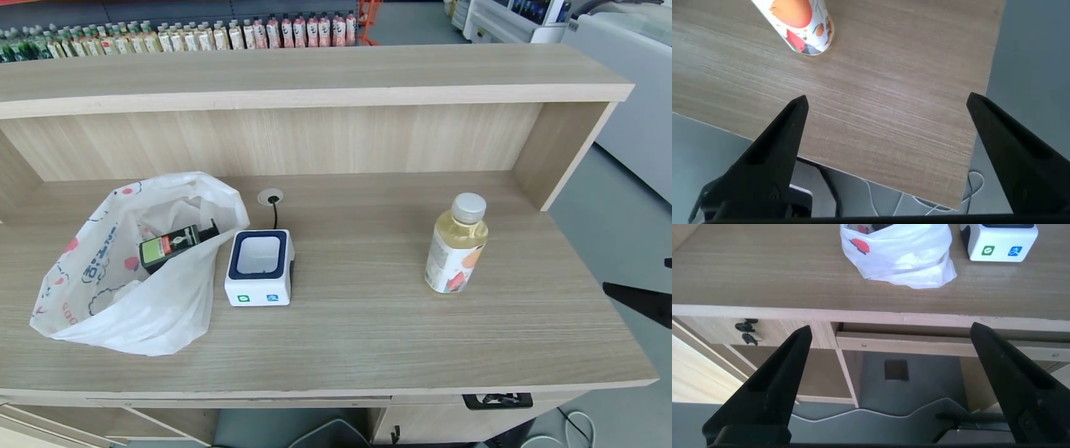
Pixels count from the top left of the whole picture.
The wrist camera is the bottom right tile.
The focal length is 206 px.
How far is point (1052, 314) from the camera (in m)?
0.28
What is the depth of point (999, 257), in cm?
32.8
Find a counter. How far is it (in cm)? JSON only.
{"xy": [765, 274], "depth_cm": 33.1}
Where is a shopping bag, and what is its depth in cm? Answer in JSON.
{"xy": [902, 255], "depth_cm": 25.0}
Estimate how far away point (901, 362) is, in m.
0.92
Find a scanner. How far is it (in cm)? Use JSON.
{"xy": [998, 243], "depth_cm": 30.8}
